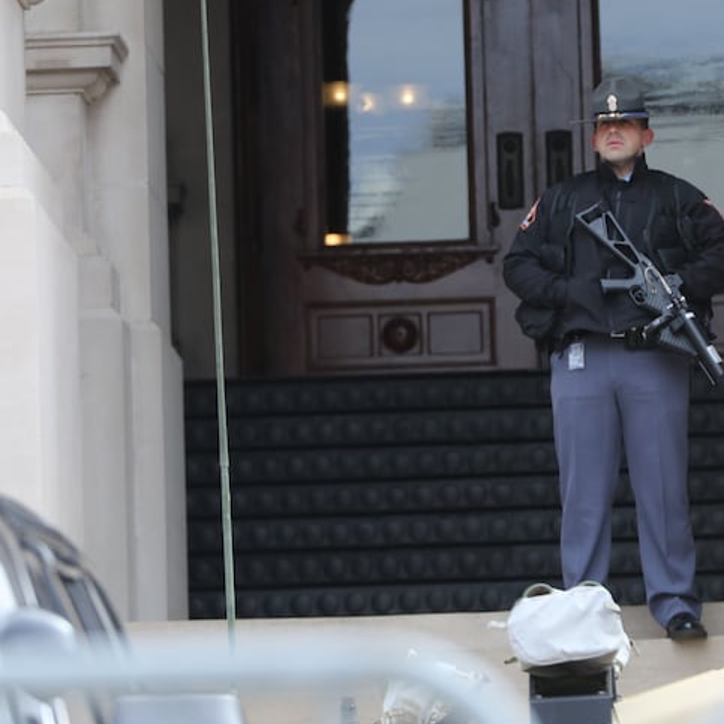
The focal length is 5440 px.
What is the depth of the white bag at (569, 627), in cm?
1557.8
